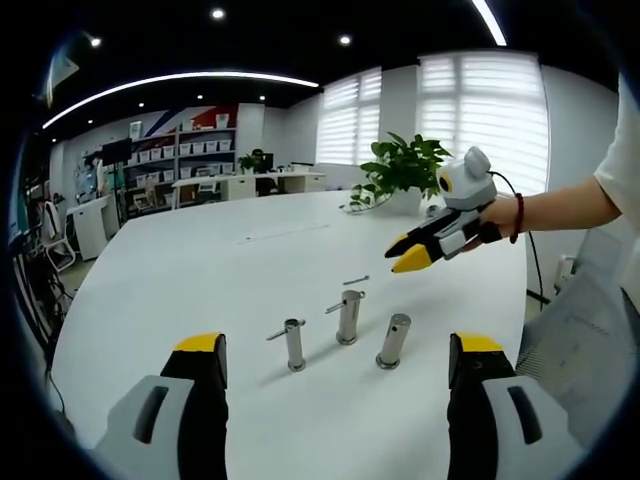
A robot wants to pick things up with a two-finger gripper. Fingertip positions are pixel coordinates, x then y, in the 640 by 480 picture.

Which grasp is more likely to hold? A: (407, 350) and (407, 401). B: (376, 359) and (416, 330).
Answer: B

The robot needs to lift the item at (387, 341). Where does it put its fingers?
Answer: [[367, 338], [418, 344]]

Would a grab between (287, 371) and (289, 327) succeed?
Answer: Yes

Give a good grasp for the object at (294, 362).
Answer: [[261, 350], [315, 341]]

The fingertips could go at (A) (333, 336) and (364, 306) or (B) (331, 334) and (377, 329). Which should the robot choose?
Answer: A

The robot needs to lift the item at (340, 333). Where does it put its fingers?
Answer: [[320, 329], [366, 308]]

